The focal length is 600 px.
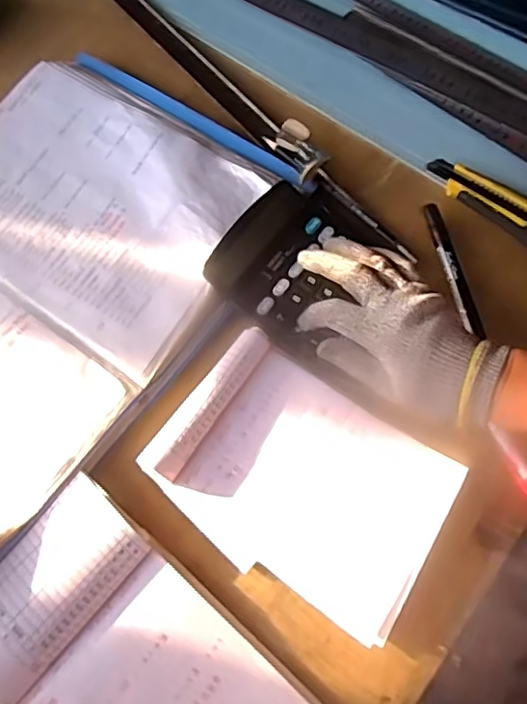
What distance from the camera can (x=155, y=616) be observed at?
43.6 cm

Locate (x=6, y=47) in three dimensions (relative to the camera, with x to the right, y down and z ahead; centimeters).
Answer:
(-29.1, -34.4, 64.3)

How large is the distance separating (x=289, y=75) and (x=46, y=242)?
310mm

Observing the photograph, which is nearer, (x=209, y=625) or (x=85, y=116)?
(x=209, y=625)

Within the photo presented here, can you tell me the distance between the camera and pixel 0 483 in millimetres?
453

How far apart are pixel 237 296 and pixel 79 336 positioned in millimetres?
139

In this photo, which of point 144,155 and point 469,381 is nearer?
point 469,381

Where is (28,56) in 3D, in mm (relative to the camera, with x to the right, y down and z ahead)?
(-266, -334, 644)

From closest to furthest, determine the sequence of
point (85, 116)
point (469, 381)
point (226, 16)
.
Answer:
point (469, 381), point (85, 116), point (226, 16)

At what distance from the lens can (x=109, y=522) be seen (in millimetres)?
444

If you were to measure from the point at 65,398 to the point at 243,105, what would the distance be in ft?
1.129

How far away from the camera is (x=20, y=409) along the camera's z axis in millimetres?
481

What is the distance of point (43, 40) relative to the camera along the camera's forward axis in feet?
2.150

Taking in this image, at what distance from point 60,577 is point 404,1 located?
2.148ft

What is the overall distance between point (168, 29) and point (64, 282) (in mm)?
326

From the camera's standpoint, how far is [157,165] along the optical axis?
54.2 centimetres

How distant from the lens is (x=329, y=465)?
475 mm

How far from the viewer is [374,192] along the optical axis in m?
0.573

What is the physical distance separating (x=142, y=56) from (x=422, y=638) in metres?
0.610

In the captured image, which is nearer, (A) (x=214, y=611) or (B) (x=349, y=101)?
(A) (x=214, y=611)

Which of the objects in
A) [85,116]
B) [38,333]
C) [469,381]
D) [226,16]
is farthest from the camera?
[226,16]

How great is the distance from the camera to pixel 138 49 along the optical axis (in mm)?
635

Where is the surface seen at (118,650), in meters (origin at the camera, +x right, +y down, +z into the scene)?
(-0.100, 0.203, 0.430)
